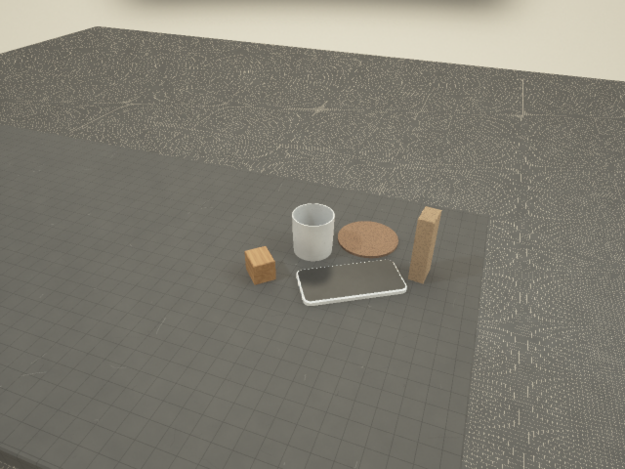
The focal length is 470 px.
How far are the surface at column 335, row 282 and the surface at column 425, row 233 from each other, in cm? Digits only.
14
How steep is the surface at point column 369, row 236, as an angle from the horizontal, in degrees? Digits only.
0
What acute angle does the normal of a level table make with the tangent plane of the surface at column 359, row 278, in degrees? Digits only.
90
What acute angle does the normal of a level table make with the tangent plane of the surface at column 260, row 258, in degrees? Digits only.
90
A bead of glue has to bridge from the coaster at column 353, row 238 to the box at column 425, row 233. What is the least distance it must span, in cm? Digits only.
4
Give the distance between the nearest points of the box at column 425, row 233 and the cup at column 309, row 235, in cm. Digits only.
12
